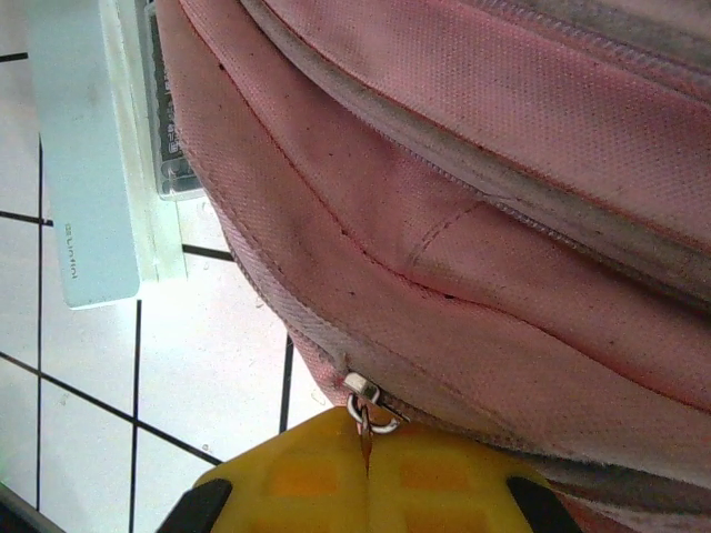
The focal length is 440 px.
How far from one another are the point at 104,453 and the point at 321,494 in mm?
253

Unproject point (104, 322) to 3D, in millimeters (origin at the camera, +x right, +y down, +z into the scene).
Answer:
(-141, 29, 246)

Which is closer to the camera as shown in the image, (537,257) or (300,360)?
(537,257)

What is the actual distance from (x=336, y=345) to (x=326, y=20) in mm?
76

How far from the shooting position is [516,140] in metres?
0.085

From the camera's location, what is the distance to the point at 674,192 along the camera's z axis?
0.267ft

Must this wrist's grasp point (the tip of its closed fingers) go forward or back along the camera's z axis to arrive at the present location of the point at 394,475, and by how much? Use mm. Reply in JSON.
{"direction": "back", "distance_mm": 28}

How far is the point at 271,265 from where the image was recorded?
0.298 ft

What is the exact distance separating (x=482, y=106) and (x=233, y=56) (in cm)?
6.3

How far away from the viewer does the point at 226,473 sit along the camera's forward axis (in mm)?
66

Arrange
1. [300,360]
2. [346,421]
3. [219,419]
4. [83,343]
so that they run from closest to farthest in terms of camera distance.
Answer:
[346,421] → [300,360] → [219,419] → [83,343]

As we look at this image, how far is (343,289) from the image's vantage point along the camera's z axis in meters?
0.090

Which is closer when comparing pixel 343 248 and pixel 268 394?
pixel 343 248

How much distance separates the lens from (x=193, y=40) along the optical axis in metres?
0.109

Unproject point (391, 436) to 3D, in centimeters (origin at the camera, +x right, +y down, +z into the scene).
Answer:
(0.6, 2.9, 7.7)

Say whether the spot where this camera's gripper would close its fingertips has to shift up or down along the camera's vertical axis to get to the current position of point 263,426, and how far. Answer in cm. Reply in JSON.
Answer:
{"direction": "down", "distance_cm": 3.4}

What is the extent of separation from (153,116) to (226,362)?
4.59 inches

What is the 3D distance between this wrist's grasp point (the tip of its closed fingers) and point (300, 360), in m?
0.091

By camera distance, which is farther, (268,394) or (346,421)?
(268,394)

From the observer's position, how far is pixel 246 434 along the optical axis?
7.82 inches

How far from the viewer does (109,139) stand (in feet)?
0.638

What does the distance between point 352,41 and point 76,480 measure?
0.307 metres

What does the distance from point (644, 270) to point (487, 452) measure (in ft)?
0.173

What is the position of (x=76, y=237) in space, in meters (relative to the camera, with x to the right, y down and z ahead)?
(-0.135, -0.016, 0.210)

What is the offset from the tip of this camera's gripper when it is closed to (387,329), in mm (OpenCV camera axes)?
(4, -23, -7)

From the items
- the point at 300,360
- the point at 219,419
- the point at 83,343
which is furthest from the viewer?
the point at 83,343

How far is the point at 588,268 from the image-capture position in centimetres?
9.3
